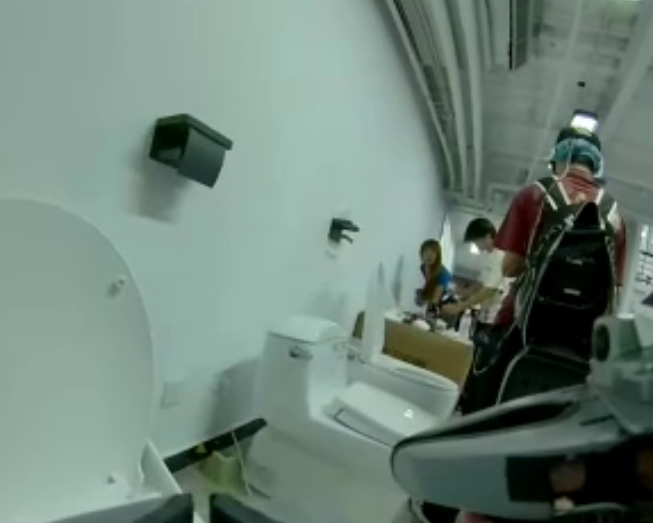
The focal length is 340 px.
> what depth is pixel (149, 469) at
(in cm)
40.3
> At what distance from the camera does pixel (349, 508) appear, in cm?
98.9
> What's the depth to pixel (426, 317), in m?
2.774
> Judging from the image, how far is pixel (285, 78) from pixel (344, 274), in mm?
1183
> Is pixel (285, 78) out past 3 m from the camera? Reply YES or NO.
NO
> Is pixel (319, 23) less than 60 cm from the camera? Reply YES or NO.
NO
